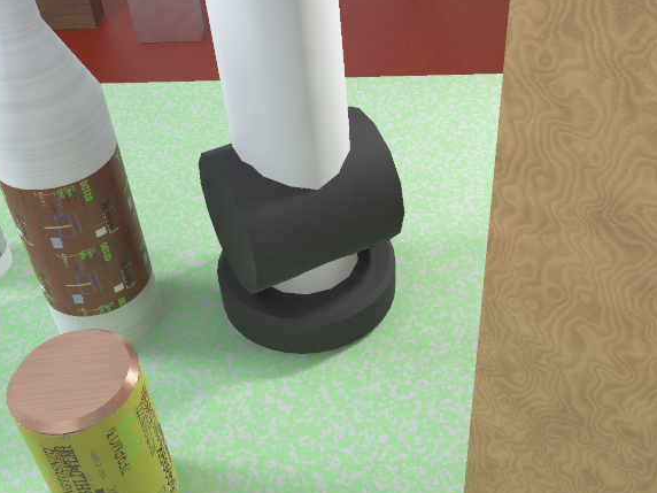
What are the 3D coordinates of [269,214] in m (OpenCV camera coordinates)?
(-0.036, -0.020, 0.494)

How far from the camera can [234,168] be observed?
498mm

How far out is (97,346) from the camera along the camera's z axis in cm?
42.0

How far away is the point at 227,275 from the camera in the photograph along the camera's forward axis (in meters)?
0.578

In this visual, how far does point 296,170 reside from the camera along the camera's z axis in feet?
1.613

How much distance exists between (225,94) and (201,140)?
0.289 m

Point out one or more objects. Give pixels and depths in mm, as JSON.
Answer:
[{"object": "can", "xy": [95, 437], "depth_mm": 394}]

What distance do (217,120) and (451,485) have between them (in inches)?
17.61

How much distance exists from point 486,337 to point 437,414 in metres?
0.171

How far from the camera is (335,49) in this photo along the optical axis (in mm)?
464

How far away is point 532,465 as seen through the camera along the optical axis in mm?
399

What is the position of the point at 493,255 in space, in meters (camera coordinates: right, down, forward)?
(0.068, 0.004, 0.332)

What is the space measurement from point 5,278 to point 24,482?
0.637ft

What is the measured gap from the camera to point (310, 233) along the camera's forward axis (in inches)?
19.98

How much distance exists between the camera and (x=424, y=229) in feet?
2.149

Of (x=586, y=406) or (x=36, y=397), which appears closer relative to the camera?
(x=586, y=406)
